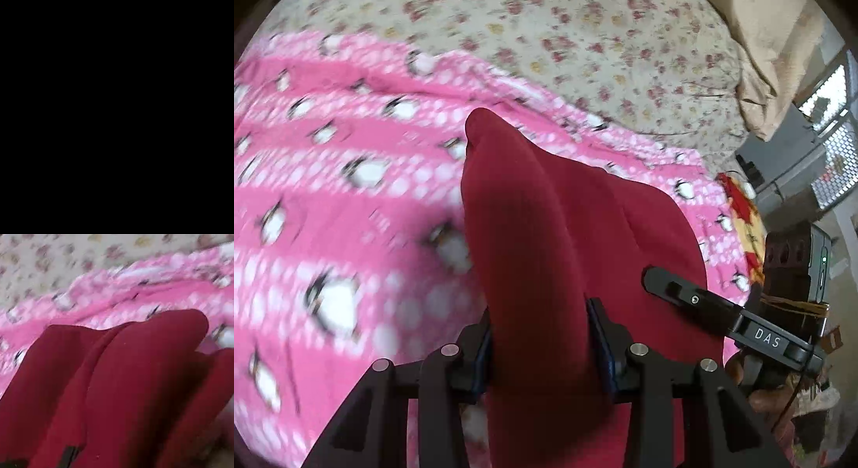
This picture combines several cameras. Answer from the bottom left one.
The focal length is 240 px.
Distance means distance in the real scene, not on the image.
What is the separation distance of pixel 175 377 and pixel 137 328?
45 mm

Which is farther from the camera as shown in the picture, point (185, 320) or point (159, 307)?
point (159, 307)

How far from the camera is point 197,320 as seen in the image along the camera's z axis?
114mm

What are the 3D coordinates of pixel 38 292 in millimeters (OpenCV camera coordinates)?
(-181, -140, 531)

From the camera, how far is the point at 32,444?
0.15 m

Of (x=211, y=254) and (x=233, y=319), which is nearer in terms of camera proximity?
(x=233, y=319)

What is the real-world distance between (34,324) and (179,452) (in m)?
0.52

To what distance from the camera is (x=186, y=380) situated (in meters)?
0.10

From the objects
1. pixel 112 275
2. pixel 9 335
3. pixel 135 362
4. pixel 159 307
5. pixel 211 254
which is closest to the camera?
pixel 135 362

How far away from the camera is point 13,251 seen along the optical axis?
535 mm

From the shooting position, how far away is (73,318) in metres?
0.47

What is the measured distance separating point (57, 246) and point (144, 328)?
41.8cm

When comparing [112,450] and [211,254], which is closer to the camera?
[112,450]

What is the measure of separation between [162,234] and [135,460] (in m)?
0.36

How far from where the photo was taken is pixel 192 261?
1.056 ft

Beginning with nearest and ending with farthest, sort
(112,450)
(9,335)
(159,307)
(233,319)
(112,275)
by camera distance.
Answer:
1. (112,450)
2. (233,319)
3. (159,307)
4. (112,275)
5. (9,335)

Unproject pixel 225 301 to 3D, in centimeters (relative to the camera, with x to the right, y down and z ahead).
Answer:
(14.0, -6.8, 28.7)

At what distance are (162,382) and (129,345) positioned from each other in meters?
0.03

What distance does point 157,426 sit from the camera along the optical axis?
90mm

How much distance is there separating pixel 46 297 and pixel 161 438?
0.44 meters

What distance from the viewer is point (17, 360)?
1.901 ft

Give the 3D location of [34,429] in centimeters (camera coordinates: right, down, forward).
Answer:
(-5.9, 5.4, 15.7)

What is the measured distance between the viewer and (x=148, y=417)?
0.296ft
